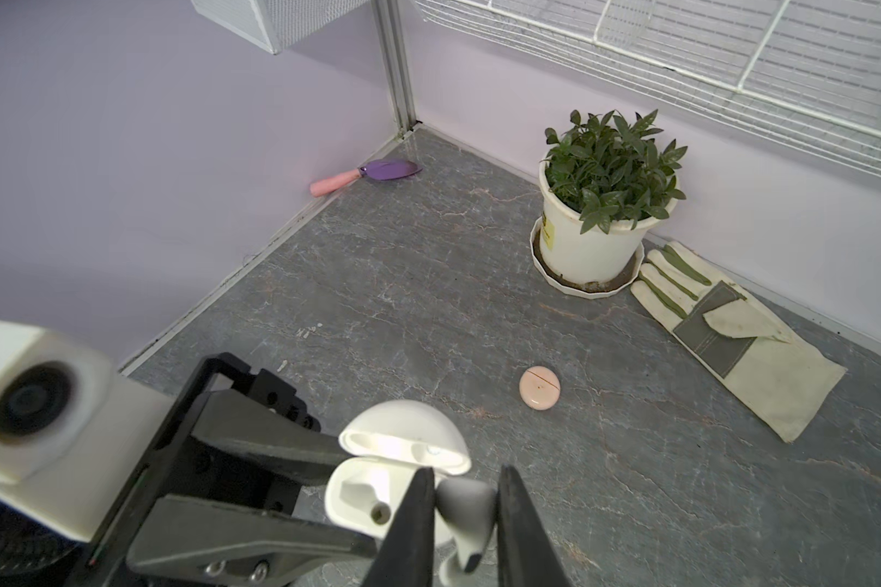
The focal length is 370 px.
What width must the gripper clear to close on the small pink round case seen at (x=540, y=388), in centimeters?
Answer: 5
nearer the camera? the work glove seen at (x=728, y=328) or the white earbud seen at (x=466, y=517)
Answer: white earbud
In the actual world, the white earbud seen at (x=466, y=517) is how far from the small pink round case seen at (x=540, y=388), in centimeters?
Answer: 38
